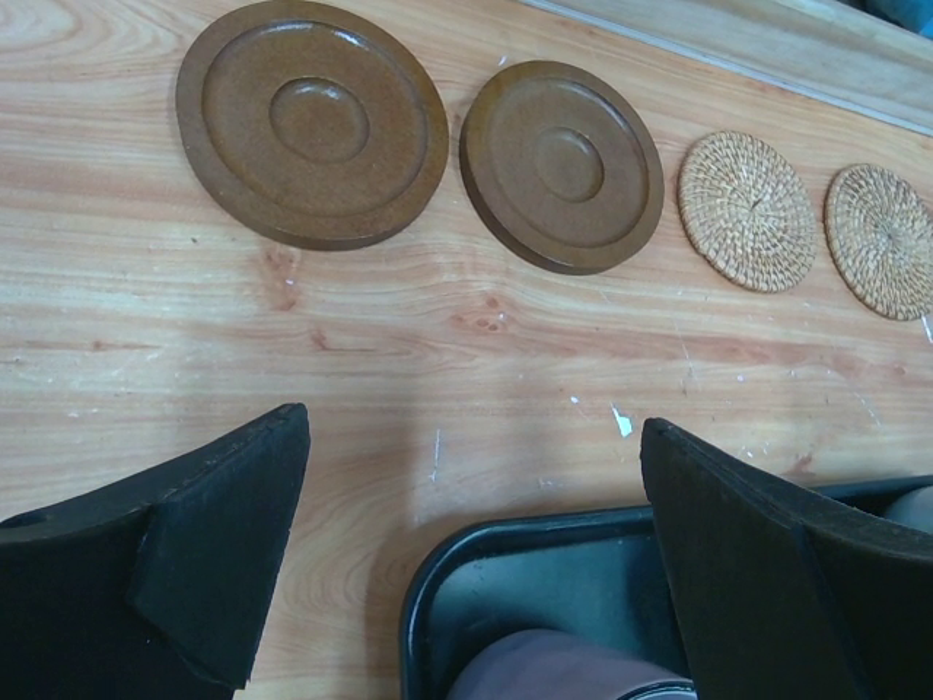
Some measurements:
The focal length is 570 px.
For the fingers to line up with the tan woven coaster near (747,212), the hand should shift fifteen centimetres to the right.
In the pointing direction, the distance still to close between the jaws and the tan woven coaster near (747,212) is nineteen centimetres.
